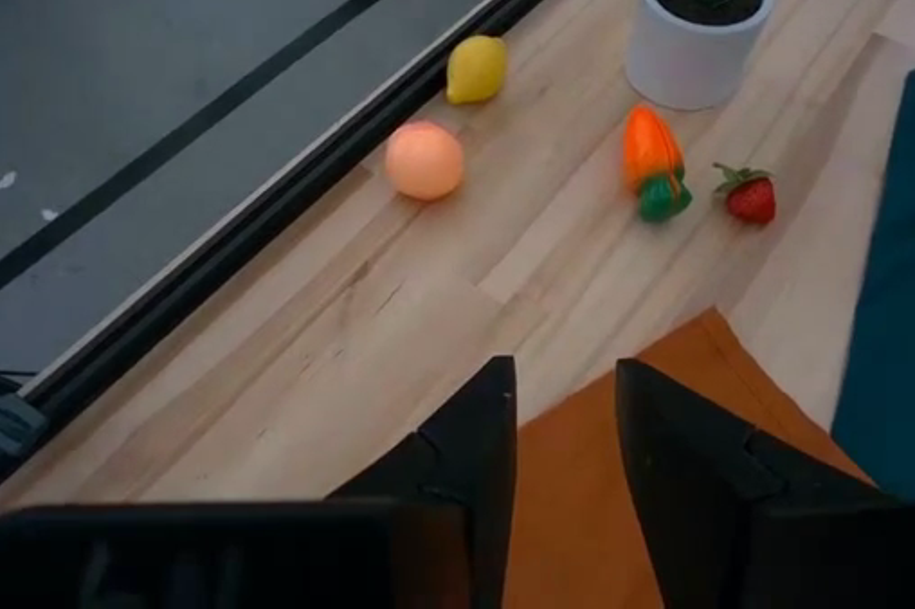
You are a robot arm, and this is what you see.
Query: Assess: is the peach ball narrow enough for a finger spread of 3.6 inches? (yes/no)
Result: Yes.
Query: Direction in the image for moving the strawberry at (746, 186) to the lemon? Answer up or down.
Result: Up.
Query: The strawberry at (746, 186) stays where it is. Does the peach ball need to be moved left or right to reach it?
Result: Right.
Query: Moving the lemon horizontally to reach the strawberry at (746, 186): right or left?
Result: Right.
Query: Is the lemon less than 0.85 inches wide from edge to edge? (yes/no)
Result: No.
